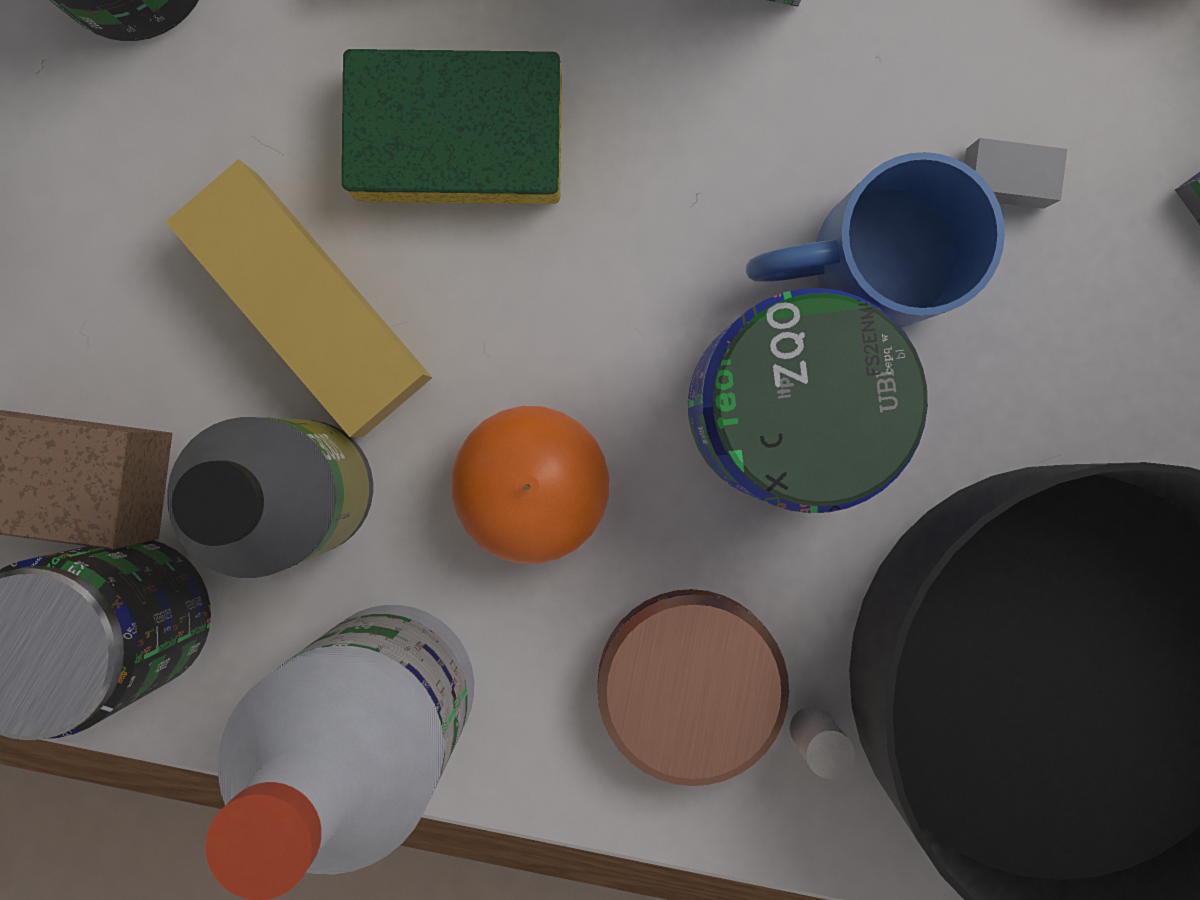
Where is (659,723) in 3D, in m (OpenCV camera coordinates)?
(0.026, 0.121, 0.737)

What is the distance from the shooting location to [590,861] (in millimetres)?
1393

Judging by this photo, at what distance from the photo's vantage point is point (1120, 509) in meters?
0.767

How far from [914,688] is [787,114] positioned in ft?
0.887

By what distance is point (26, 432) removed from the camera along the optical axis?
696 millimetres

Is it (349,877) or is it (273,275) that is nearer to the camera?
(273,275)

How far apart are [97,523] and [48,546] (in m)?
0.088

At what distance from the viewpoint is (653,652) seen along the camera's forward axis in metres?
0.736

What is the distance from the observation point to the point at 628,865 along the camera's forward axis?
4.569ft

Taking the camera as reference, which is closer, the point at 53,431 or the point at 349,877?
the point at 53,431

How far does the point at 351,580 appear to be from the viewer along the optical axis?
0.771 meters

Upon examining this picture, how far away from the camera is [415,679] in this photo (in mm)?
618

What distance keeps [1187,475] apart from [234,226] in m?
0.412

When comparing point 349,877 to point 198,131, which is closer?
point 198,131

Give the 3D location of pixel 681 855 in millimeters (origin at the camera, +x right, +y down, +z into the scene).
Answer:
(38, 188, 772)

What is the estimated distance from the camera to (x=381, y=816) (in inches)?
21.94

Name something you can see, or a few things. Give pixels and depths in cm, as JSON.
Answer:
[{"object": "jar", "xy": [94, 634], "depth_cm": 62.3}, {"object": "sponge", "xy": [452, 126], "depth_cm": 73.1}]

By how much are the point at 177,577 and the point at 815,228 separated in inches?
12.88
